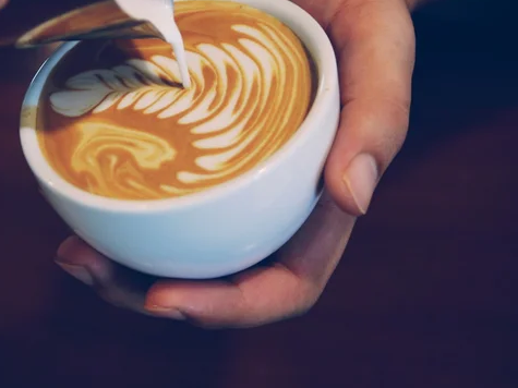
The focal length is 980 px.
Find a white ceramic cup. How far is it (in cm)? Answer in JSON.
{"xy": [223, 206], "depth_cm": 28.5}
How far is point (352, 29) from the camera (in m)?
0.358
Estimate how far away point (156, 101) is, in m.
0.337
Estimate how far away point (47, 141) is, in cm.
32.7
